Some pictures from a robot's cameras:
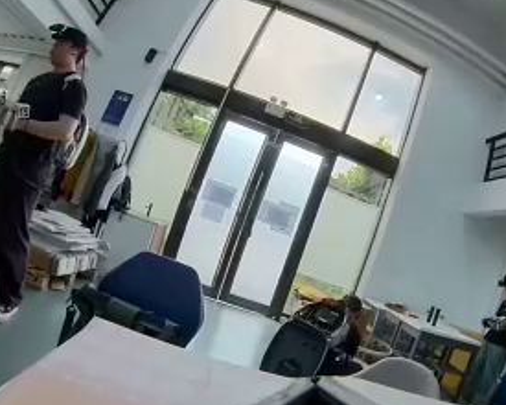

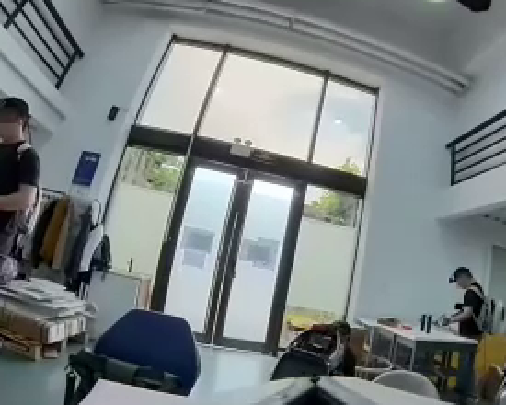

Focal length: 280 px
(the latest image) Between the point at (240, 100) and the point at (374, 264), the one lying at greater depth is the point at (240, 100).
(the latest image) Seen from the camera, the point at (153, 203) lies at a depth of 3.82 m.
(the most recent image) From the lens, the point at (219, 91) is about 4.28 m away.
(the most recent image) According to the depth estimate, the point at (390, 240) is 3.49 m from the camera.
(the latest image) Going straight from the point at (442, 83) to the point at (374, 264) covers 3.27 m.
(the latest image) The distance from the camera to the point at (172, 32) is 4.31 m.
